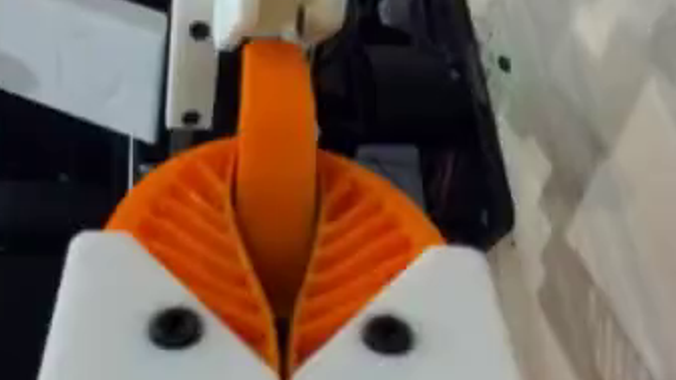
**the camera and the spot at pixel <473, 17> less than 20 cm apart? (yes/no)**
No.

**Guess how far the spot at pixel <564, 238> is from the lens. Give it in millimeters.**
About 376 mm.

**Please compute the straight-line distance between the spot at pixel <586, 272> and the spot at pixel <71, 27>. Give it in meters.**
About 0.260 m.

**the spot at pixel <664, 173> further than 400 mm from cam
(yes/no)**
No.

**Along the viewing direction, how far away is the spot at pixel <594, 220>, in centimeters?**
About 35.3 cm.

